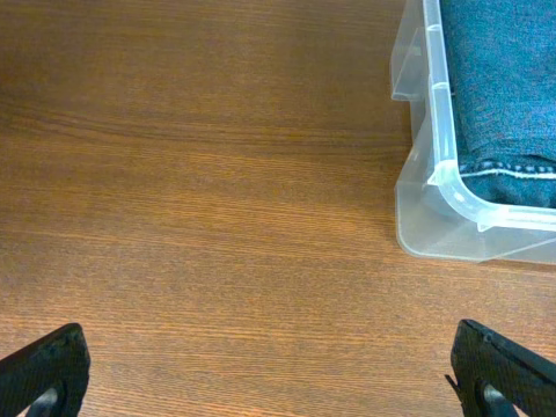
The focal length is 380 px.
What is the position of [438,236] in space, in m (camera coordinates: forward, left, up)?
(0.287, -0.122, -0.022)

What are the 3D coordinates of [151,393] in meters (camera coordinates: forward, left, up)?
(0.282, 0.096, -0.140)

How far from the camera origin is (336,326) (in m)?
0.30

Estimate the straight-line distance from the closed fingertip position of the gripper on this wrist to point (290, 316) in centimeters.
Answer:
21.9

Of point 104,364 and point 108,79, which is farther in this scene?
point 108,79

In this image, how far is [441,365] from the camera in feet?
0.97

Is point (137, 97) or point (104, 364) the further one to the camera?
point (137, 97)

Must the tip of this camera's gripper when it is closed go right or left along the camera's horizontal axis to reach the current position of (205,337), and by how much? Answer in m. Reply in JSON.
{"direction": "left", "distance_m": 0.056}

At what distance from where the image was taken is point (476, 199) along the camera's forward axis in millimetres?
206

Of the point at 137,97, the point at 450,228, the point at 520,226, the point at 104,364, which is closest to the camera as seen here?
the point at 520,226

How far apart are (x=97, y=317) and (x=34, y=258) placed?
8.1 cm

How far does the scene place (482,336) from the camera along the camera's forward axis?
0.08 m

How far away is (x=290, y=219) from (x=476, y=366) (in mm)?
259

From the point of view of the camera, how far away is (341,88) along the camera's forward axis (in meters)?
0.40

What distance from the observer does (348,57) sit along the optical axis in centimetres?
42.1

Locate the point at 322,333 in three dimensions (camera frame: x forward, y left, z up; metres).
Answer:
(0.303, -0.036, -0.100)

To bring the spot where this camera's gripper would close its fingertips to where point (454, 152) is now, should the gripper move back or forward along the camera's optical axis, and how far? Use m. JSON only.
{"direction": "forward", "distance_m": 0.115}

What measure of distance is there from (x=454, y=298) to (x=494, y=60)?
0.612ft

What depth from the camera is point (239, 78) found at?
1.327 ft

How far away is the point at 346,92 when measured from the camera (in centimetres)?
40.1

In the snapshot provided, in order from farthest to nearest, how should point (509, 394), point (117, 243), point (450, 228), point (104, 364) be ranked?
1. point (117, 243)
2. point (104, 364)
3. point (450, 228)
4. point (509, 394)

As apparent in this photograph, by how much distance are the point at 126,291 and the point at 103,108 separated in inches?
7.66

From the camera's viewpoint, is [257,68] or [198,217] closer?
[198,217]

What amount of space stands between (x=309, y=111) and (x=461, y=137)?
180mm

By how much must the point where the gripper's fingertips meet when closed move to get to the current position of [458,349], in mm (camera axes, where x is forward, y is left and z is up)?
(-1, -47, -1)

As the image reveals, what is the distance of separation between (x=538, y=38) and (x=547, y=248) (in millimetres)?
154

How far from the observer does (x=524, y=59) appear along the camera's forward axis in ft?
0.83
